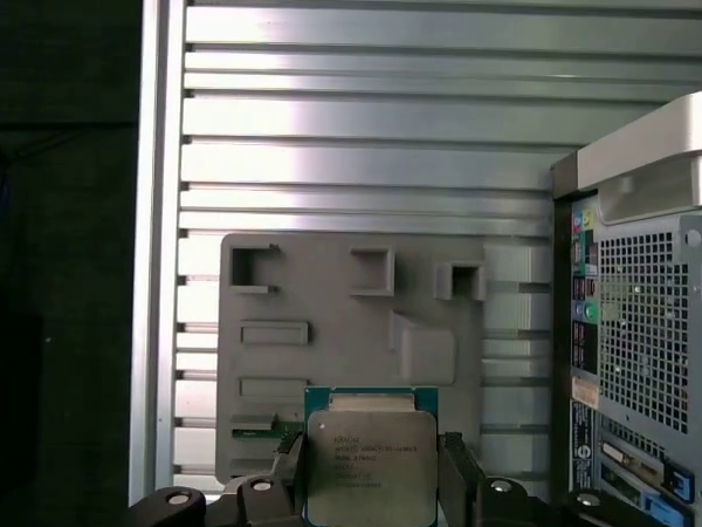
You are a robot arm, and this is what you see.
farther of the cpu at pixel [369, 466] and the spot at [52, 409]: The spot at [52, 409].
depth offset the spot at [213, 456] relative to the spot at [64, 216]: -0.832 m.
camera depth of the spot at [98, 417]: 1.198 m.
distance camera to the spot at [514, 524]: 0.095 m.
